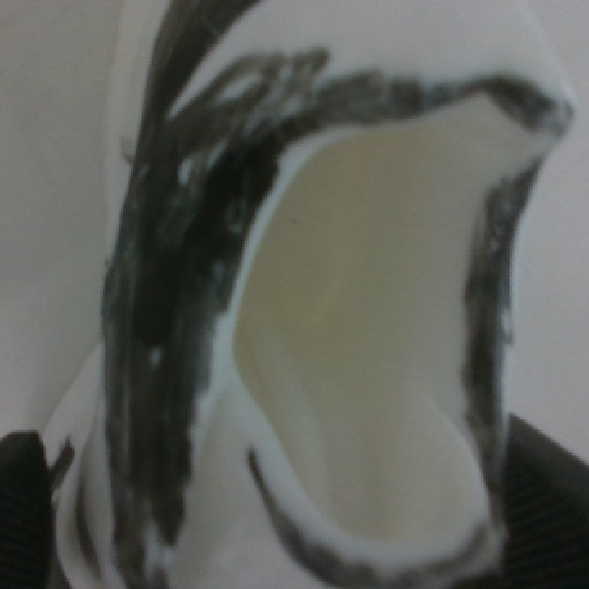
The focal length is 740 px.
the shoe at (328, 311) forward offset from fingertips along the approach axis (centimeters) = 1
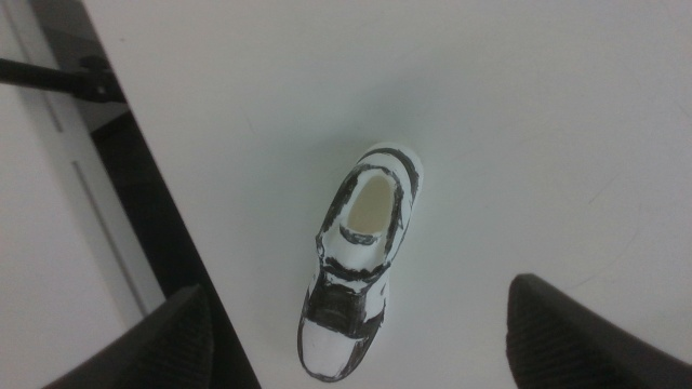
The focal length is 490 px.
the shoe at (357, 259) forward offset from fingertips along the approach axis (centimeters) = 14
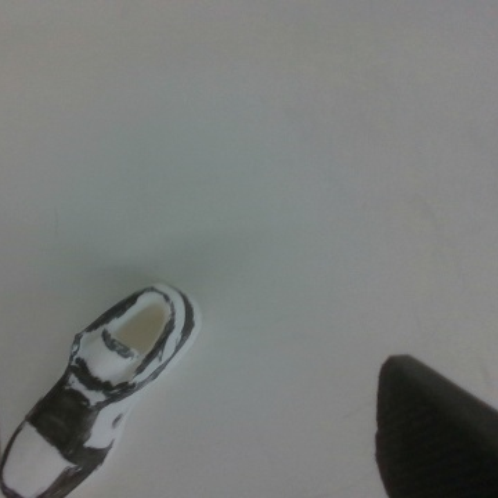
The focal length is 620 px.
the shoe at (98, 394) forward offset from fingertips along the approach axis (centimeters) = 19
